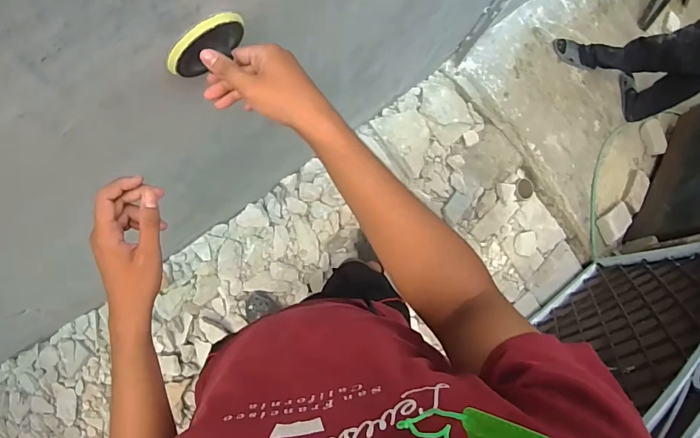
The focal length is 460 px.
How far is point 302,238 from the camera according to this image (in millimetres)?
1594

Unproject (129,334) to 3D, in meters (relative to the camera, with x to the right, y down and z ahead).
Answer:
(-0.214, 0.122, 0.410)

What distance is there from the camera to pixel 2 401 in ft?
3.919

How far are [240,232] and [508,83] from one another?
1.243 meters

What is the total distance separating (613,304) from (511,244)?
52.5 centimetres

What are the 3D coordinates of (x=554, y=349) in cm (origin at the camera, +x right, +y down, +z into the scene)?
(17.4, 10.9, 33.9)

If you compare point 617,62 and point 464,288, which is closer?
point 464,288

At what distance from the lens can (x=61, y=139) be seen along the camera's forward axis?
389 millimetres

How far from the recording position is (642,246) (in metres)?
1.649

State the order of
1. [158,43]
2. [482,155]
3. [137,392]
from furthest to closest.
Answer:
[482,155] > [137,392] > [158,43]

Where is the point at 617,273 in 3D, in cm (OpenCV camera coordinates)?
(107.3, 23.5, 155.7)

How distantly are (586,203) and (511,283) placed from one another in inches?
19.62

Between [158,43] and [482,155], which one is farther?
[482,155]

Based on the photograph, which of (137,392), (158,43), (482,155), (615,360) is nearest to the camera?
(158,43)

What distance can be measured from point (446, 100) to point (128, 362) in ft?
5.249

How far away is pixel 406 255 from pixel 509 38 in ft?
5.668

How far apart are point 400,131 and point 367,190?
1.321 meters

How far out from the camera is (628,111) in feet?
6.347

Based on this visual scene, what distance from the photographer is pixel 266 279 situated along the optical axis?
1.556 meters

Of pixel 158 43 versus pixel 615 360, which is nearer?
pixel 158 43

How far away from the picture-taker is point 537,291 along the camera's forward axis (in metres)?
1.777

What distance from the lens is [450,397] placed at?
298mm

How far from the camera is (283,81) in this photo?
421 millimetres
